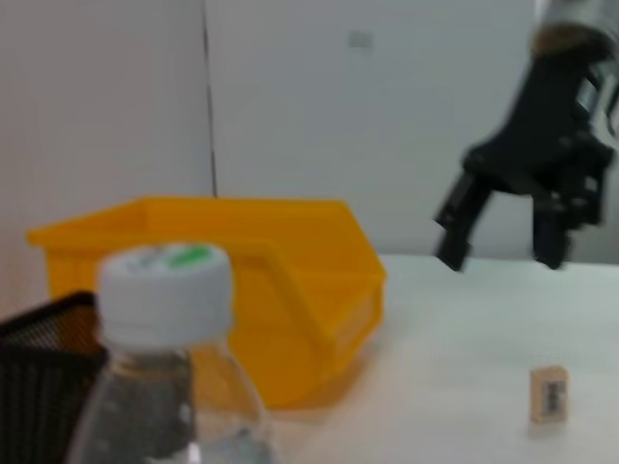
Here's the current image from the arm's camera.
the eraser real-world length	0.04 meters
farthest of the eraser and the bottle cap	The eraser
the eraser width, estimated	0.02 meters
